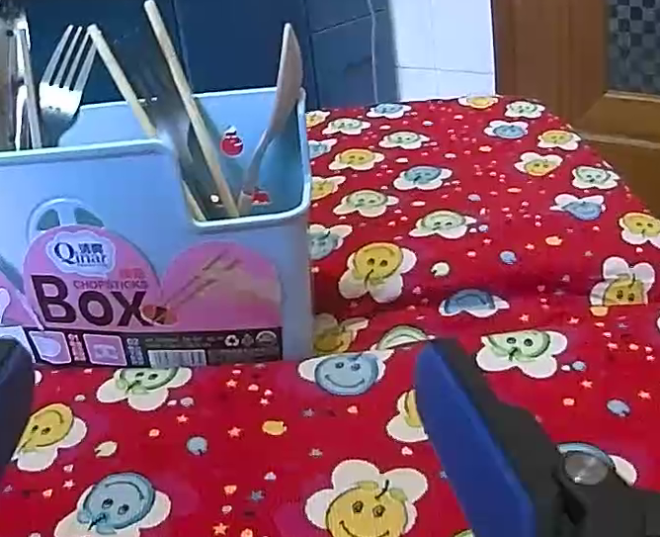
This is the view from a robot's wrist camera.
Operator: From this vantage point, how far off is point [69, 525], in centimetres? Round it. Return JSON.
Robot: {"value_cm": 19}
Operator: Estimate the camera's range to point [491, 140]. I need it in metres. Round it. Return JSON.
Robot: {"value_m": 0.46}
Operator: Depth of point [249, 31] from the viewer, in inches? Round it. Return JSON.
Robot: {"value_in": 43}
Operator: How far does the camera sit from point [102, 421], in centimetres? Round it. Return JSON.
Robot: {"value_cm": 24}
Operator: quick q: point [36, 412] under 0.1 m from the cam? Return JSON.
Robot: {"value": false}
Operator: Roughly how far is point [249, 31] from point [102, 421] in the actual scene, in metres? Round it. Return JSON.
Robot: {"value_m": 1.01}
